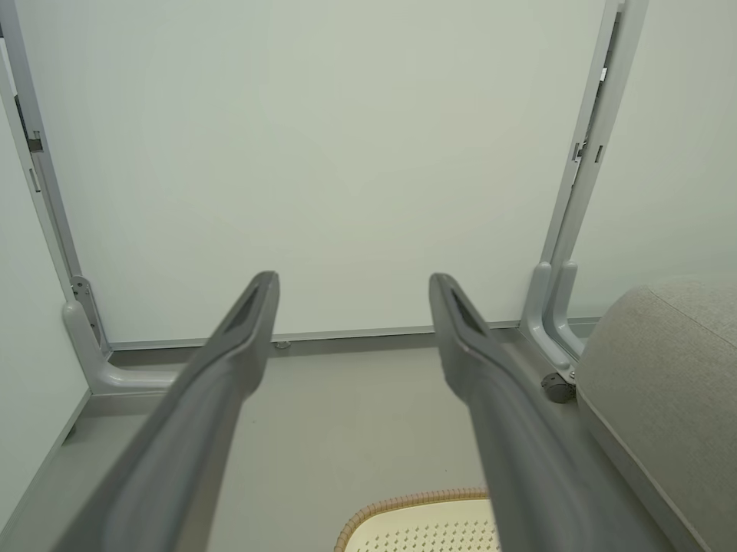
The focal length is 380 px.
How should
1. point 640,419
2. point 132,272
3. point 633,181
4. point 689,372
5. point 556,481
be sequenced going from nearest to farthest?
1. point 556,481
2. point 689,372
3. point 640,419
4. point 132,272
5. point 633,181

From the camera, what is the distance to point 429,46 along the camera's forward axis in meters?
0.615

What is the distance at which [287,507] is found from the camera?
1.881ft

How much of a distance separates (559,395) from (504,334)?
194mm

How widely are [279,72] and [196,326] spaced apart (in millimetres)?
518

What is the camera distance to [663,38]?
2.253 ft

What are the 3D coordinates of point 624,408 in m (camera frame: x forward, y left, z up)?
(0.581, -0.382, -0.198)

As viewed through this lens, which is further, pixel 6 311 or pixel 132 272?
pixel 132 272

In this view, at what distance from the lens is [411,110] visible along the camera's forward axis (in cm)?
65.6

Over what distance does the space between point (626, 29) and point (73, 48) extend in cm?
92.3

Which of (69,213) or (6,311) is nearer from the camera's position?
(6,311)

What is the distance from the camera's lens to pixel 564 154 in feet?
2.482

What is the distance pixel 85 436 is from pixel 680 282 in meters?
1.026

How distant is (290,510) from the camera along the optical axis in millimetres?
570

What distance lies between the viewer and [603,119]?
0.737m

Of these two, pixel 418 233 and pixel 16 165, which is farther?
pixel 418 233

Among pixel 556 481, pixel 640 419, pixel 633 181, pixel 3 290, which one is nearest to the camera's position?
pixel 556 481

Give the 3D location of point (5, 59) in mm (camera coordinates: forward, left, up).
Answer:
(467, 515, 309)

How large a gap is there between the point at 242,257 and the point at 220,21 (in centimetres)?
39.4

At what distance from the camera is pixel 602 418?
2.052 feet

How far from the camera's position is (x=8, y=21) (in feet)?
1.519

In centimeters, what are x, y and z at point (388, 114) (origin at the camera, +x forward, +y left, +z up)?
(65.2, -3.5, 28.2)

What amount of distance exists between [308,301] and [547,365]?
1.823 feet
